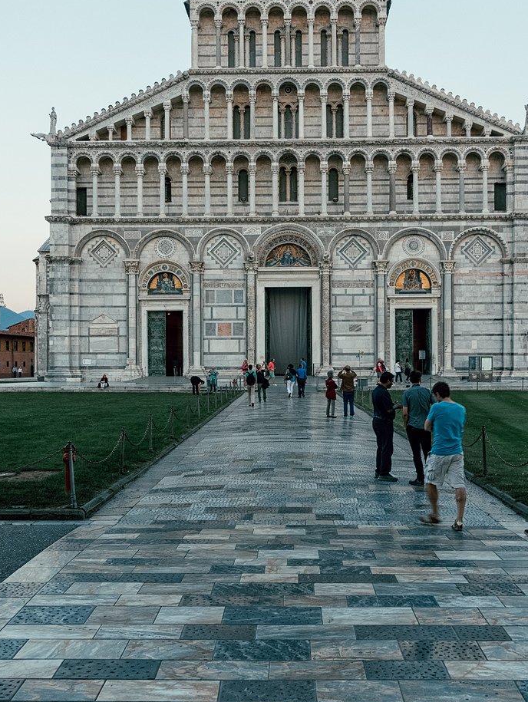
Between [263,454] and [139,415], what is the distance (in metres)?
10.1

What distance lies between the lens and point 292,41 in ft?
140

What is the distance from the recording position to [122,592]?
25.6ft

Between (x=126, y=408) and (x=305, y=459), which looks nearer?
(x=305, y=459)

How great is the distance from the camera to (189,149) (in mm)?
42396

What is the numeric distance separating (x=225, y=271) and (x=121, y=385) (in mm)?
8602

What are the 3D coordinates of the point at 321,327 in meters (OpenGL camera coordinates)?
(3.29, 1.38, -42.75)

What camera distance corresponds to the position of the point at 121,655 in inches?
247

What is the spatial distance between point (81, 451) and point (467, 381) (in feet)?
93.1

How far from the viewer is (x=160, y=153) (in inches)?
1669

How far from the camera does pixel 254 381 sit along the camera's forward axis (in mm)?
29135

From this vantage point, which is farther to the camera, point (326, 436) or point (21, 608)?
point (326, 436)

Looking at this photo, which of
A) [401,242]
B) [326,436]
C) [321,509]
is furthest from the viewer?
[401,242]

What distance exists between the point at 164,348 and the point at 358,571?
3606 centimetres

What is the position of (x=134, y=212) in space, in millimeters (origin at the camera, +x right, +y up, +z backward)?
(-7473, 8007, -43371)

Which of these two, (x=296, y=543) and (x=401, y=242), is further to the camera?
(x=401, y=242)

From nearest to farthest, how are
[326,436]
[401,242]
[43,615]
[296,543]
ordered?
[43,615] → [296,543] → [326,436] → [401,242]

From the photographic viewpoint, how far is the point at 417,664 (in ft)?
19.8

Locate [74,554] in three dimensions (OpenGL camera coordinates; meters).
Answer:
(-2.27, -2.43, -9.33)

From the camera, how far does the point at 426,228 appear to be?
4201 cm

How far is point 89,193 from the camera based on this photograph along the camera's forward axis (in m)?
43.4

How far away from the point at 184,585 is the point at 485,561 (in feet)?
11.4

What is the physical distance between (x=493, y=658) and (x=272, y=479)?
7977mm
